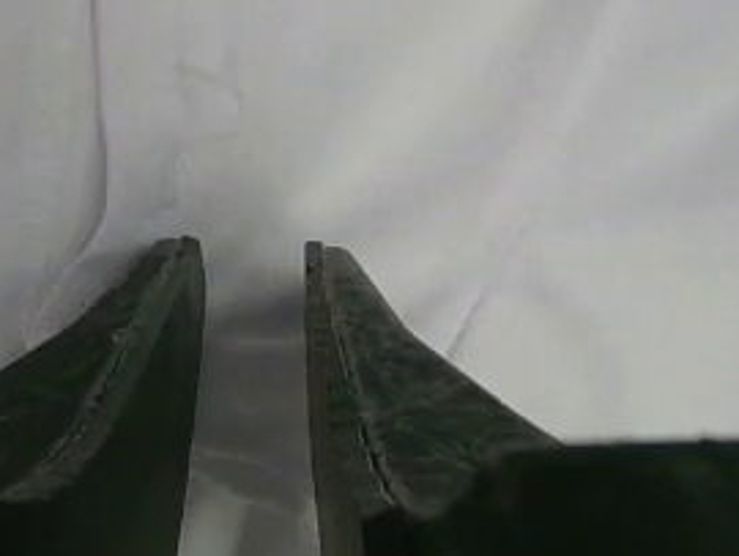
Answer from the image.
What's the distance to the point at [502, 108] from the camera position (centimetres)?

Somewhere near 18.3 centimetres.

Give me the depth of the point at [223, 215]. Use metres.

Depth: 0.157 metres.

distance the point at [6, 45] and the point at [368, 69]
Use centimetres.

5.7 centimetres

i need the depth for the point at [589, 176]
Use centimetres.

I'd say 19.4 centimetres.

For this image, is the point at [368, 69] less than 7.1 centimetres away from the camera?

no

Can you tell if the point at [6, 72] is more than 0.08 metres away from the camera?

yes

